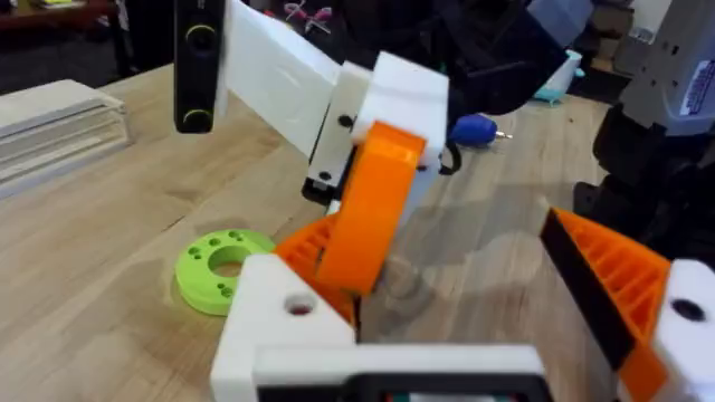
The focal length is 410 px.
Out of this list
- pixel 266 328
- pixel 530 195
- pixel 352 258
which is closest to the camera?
pixel 266 328

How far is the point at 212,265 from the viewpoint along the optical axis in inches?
14.14

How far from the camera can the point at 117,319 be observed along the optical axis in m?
0.315

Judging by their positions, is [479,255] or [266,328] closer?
[266,328]

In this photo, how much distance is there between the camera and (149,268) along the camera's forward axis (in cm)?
35.8

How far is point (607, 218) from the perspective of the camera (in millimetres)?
433

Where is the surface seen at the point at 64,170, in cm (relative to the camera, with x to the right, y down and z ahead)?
(-31.9, -3.8, 44.7)

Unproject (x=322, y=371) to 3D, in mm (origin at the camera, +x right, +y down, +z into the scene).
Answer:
(-8, 42, 103)

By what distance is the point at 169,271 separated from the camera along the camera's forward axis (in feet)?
1.176

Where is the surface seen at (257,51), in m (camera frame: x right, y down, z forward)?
(-0.059, -0.093, 0.247)

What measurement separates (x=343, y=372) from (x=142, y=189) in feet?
1.364

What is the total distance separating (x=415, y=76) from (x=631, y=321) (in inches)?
4.89

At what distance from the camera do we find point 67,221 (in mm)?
392

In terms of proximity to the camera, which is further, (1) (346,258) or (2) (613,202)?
(2) (613,202)

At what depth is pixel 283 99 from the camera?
24.8 centimetres

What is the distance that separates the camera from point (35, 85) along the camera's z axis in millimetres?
2457

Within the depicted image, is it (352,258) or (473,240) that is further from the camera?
(473,240)

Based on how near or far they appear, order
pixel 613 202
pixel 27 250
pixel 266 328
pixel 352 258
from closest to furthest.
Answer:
pixel 266 328 → pixel 352 258 → pixel 27 250 → pixel 613 202

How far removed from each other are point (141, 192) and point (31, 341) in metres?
0.183

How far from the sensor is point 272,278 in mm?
140

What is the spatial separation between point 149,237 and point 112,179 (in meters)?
0.115

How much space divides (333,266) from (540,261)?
1.143 ft

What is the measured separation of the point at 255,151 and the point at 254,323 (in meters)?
0.432
